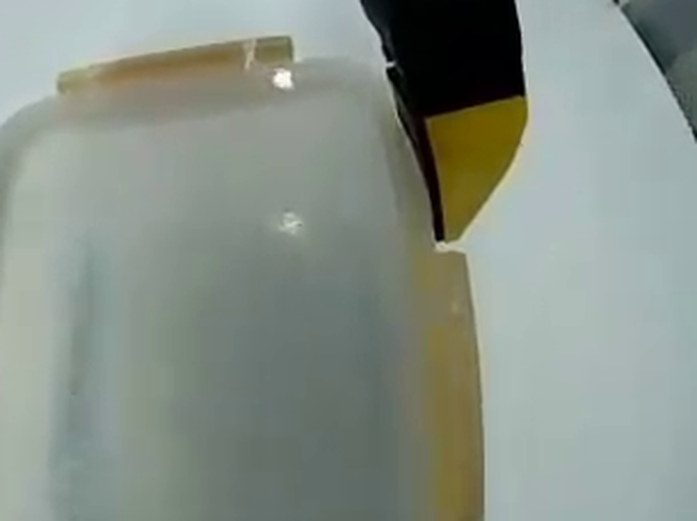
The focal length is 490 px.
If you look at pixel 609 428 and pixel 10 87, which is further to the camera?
pixel 10 87

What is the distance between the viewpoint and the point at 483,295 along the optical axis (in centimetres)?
16.7

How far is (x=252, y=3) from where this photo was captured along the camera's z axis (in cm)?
21.8

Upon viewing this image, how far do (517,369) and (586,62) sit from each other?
0.558 ft

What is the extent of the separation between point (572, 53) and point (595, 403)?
173mm

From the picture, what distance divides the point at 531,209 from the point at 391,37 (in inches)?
4.97

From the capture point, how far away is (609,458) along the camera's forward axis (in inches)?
5.88

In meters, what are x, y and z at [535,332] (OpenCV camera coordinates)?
(0.068, 0.023, 0.164)

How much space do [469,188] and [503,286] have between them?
8.0 cm

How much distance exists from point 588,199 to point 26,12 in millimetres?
315

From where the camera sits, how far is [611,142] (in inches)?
7.93

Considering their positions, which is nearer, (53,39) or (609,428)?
(609,428)

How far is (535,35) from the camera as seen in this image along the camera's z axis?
224mm

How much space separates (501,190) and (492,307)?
48 millimetres

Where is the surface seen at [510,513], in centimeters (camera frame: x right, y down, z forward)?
(5.9, 7.9, 14.0)

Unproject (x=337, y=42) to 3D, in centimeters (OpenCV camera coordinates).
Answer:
(0.0, -10.0, 20.9)

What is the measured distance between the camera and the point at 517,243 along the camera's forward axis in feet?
0.578

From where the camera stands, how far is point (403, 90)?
0.085 m

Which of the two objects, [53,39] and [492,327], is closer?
[492,327]

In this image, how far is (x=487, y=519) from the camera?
0.458 ft

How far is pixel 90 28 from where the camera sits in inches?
8.35
